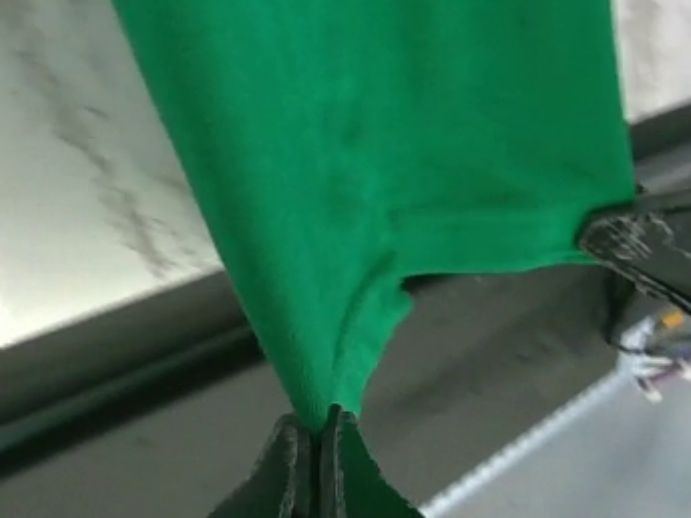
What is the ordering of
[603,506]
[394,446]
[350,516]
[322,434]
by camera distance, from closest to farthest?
[350,516] → [322,434] → [394,446] → [603,506]

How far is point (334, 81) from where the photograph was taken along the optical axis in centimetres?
22.2

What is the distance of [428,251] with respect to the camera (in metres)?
0.249

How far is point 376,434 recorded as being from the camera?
11.96 inches

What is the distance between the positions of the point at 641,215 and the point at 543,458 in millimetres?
221

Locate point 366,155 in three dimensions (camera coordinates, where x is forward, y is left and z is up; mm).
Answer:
(235, -6, 30)

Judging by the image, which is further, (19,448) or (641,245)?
(641,245)

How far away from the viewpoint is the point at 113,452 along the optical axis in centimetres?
21.8

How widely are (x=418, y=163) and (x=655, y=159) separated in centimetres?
21.4

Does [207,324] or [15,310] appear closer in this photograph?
[15,310]

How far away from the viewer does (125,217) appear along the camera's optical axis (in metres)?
0.199

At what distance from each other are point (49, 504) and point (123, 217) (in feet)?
0.268

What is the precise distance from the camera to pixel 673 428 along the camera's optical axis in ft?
1.876

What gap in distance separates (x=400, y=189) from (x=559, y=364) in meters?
0.191

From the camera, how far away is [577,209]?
0.817 feet

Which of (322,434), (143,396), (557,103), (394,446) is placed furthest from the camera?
(394,446)

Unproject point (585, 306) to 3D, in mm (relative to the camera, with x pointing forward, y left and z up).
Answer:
(396, -120, -24)

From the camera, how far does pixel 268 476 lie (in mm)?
105

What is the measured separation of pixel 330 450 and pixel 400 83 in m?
0.145

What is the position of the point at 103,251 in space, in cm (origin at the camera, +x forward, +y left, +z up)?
(19.8, 6.1, 0.2)

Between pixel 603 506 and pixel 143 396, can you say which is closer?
pixel 143 396

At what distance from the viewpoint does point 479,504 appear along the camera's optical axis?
1.279 ft

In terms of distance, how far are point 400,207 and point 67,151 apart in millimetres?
103
